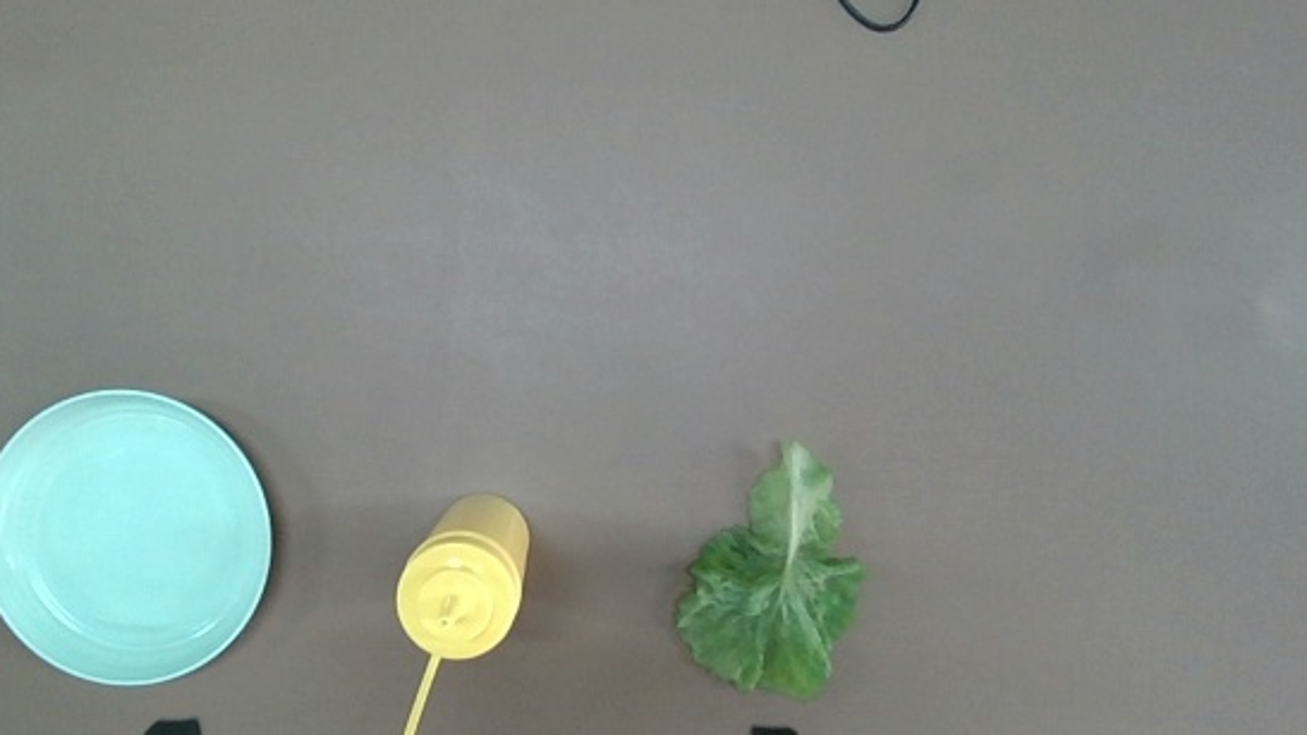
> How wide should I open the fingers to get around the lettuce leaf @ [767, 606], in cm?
10.7 cm.
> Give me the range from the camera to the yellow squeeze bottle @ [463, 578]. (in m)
0.462 m.
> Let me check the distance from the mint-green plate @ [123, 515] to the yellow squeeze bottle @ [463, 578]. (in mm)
301 mm.
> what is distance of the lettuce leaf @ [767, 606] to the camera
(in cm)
61.4 cm.
